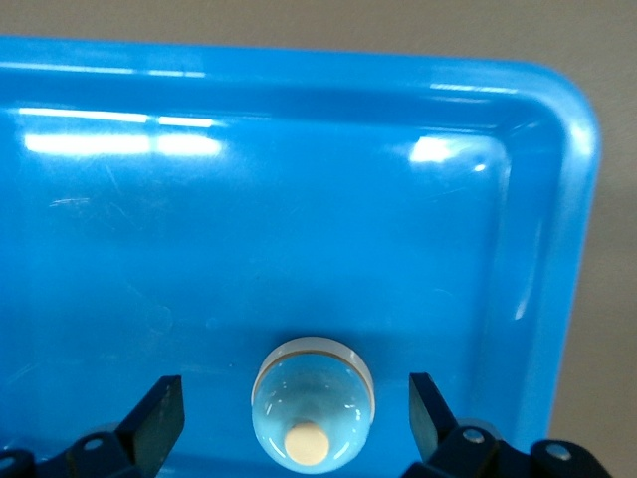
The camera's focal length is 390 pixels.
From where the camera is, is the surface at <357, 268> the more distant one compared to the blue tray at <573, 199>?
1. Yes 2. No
1
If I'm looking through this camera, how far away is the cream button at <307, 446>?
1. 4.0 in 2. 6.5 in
2
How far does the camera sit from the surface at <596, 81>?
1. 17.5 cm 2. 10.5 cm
1
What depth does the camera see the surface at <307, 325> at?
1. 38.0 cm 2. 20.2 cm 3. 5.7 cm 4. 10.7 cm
2
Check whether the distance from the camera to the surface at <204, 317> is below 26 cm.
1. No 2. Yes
2
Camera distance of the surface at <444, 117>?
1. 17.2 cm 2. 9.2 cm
1
